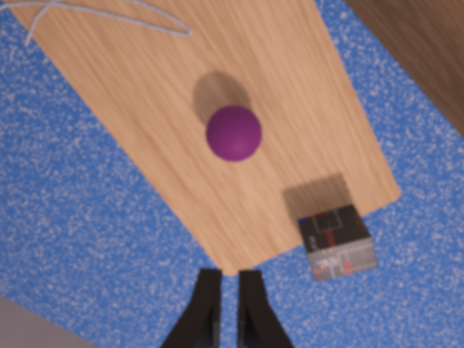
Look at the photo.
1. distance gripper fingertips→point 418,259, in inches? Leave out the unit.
15.8
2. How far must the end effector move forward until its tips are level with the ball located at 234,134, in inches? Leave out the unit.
7.8
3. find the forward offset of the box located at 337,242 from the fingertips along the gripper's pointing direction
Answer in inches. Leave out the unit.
7.6
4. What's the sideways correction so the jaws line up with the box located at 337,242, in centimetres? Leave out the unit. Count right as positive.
10.8
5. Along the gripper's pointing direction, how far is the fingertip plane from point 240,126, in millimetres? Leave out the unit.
202
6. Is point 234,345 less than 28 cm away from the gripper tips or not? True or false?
False
